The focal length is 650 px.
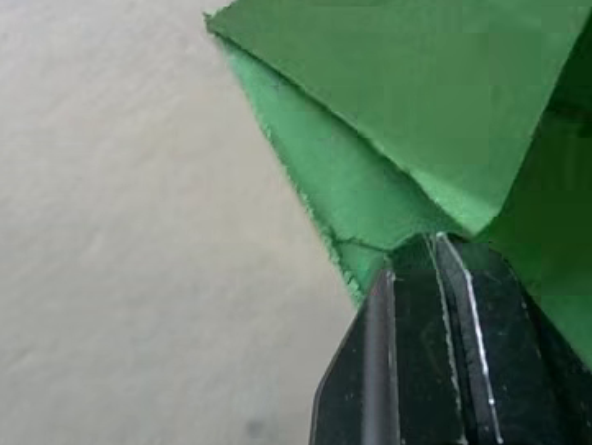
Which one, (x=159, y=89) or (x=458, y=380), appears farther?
(x=159, y=89)

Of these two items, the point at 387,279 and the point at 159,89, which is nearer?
the point at 387,279

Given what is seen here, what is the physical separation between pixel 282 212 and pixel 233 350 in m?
0.024

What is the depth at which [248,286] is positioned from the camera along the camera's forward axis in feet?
0.345

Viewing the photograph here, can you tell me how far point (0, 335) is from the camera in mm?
105

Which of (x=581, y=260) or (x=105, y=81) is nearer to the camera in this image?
(x=581, y=260)

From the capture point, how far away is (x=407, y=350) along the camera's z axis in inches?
2.56

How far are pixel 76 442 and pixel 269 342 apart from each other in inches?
1.19

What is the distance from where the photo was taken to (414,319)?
0.228 ft

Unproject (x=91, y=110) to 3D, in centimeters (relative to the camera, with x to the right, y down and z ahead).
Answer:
(-3.7, -2.0, 12.4)

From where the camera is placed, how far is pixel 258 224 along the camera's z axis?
0.110 metres

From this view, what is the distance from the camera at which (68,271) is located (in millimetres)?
109

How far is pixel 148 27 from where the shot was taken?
0.132 m

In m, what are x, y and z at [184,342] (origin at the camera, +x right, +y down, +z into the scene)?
(-0.017, 0.018, 0.102)

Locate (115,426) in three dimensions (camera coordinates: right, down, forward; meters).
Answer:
(-0.026, 0.029, 0.097)

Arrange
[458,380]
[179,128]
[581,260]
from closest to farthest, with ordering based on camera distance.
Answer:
[458,380], [581,260], [179,128]

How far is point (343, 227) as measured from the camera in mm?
104

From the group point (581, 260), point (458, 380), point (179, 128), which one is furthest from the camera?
point (179, 128)

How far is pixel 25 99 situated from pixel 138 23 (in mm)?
26

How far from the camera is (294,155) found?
4.40 inches

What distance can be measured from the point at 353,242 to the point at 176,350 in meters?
0.032

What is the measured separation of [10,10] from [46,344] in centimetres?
7.2
